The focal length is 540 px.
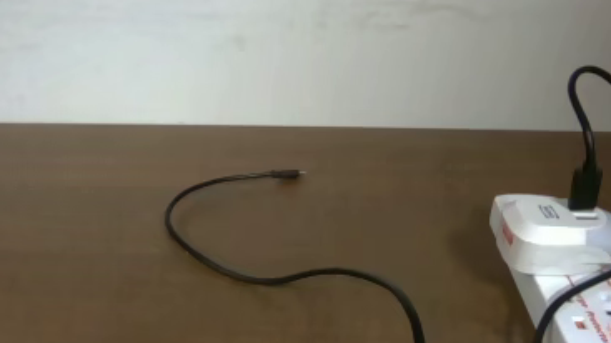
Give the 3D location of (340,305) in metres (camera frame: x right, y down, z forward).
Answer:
(0.023, 0.090, 0.364)

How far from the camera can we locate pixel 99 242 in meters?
0.419

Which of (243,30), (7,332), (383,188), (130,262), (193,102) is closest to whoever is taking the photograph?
(7,332)

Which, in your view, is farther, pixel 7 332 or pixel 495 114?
pixel 495 114

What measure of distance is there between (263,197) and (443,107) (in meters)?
0.248

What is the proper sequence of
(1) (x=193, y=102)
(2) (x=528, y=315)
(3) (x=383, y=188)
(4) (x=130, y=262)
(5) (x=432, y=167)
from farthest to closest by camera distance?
(1) (x=193, y=102)
(5) (x=432, y=167)
(3) (x=383, y=188)
(4) (x=130, y=262)
(2) (x=528, y=315)

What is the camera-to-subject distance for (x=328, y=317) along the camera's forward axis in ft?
1.161

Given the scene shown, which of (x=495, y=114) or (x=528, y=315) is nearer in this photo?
(x=528, y=315)

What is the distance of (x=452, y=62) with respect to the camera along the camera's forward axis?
23.41 inches

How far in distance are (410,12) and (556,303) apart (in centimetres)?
34.1

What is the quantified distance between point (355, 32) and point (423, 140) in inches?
5.40

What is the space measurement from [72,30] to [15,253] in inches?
11.34

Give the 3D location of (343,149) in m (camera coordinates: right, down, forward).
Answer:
(0.039, -0.023, 0.582)

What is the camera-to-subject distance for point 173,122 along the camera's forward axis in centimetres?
63.3

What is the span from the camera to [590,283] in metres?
0.346

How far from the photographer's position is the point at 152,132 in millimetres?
612

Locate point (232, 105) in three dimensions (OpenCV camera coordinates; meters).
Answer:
(-0.086, -0.075, 0.621)

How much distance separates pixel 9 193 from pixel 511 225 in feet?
1.411

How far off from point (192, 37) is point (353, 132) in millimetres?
207

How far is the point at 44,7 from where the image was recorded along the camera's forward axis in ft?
1.877

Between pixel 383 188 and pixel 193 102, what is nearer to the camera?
pixel 383 188

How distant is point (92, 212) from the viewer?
460mm

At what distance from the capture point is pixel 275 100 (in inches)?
24.29
